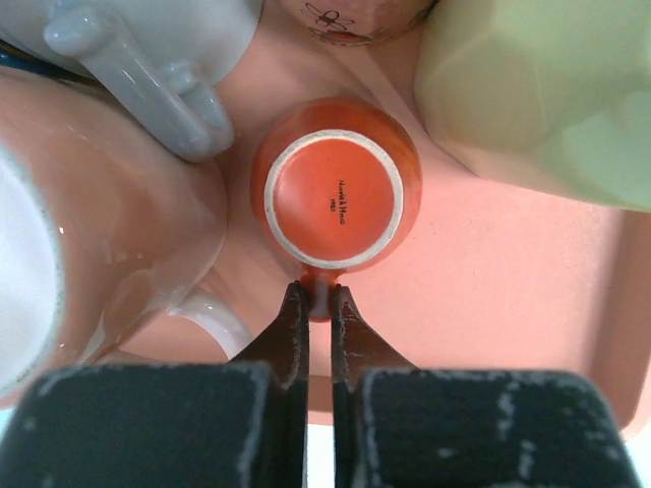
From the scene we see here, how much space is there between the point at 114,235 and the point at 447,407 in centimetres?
8.5

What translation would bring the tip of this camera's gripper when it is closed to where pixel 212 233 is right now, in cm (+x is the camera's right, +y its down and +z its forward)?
(-4.2, -2.3, 0.1)

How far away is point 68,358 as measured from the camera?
0.295 ft

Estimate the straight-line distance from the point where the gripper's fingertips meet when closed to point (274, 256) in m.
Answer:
0.034

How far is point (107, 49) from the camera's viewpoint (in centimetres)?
9.4

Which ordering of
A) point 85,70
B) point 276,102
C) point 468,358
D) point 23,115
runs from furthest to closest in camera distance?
point 468,358 > point 276,102 > point 85,70 > point 23,115

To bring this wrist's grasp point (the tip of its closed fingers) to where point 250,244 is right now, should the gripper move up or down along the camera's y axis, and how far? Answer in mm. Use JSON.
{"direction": "up", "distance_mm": 19}

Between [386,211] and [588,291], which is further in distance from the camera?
[588,291]

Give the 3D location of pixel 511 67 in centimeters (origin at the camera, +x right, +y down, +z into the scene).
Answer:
(3.3, -3.3, 7.1)

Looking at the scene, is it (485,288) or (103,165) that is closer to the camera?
(103,165)

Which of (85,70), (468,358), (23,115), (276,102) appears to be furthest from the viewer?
(468,358)

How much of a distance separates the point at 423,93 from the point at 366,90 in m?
0.026

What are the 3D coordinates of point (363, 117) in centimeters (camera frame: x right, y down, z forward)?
(1.0, -3.9, 12.0)

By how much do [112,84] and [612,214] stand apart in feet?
0.593

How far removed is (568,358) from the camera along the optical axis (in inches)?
6.85

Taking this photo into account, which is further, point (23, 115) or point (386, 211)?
point (386, 211)

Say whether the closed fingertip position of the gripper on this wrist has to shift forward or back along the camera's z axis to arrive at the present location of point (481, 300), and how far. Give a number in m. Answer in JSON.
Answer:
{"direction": "forward", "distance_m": 0.021}

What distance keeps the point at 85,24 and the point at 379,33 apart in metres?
0.081

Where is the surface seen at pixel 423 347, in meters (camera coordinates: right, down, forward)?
(0.042, 0.045, 0.177)

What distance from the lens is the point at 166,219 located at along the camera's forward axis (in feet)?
0.365

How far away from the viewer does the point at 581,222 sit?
0.523ft

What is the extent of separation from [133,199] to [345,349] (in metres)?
0.063

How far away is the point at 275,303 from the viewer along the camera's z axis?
177mm

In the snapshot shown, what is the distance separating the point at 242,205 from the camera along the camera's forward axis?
0.547 ft

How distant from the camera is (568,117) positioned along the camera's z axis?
2.51 inches

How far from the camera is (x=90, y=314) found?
89 millimetres

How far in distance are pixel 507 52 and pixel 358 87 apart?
0.088m
